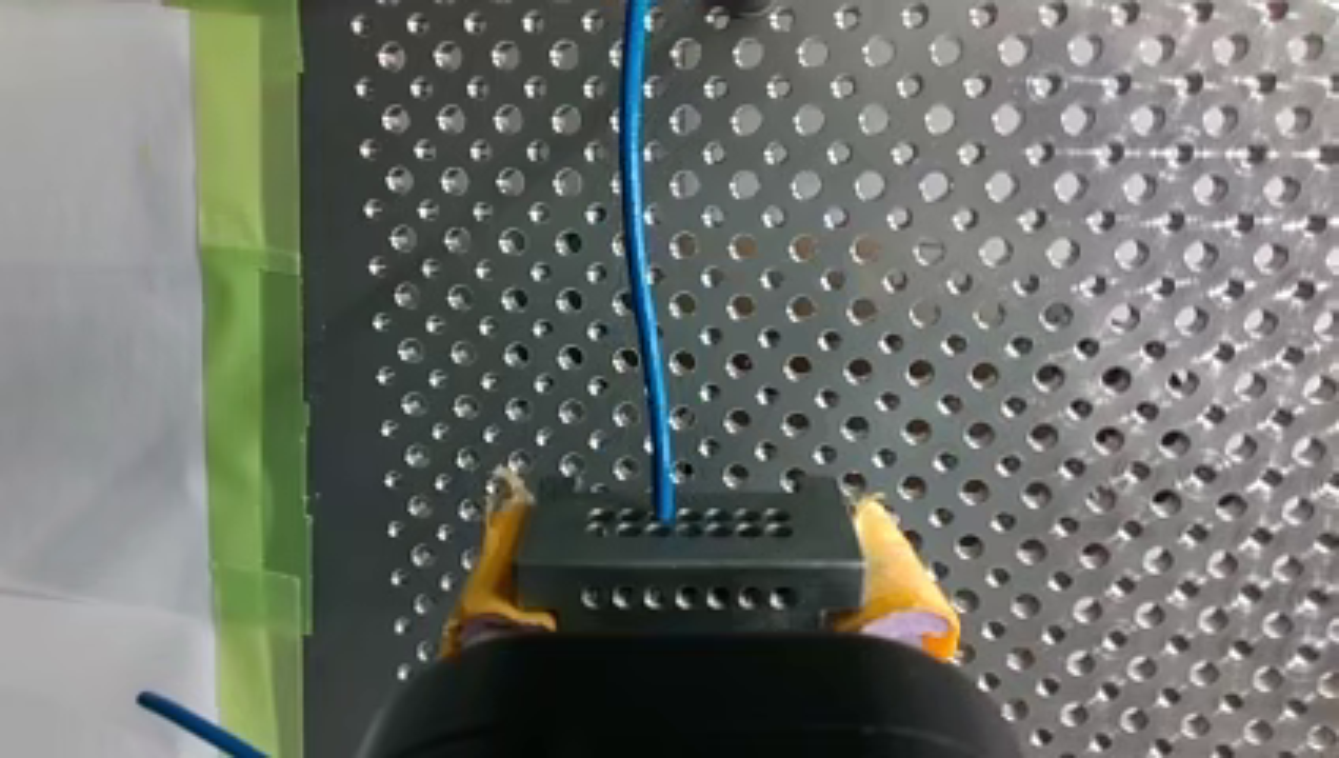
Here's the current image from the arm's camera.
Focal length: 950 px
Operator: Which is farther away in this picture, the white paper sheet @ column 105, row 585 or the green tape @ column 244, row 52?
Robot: the white paper sheet
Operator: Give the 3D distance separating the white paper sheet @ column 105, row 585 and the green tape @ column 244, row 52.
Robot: about 22.8cm
